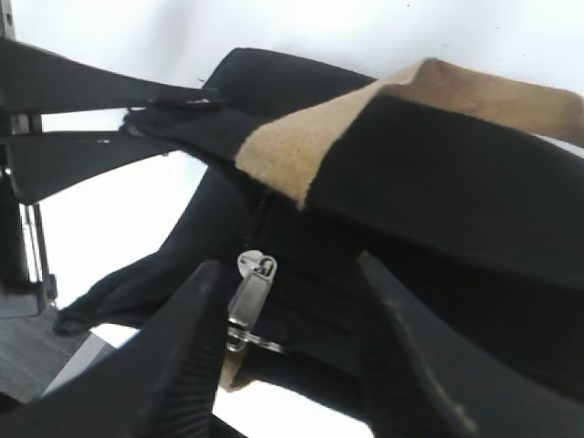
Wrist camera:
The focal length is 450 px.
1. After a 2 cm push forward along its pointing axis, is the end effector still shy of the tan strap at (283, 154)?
Yes
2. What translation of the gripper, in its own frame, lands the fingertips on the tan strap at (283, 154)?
Left: 0.1 cm; up: 2.9 cm; forward: 3.2 cm
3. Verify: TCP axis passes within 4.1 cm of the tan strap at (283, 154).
Yes
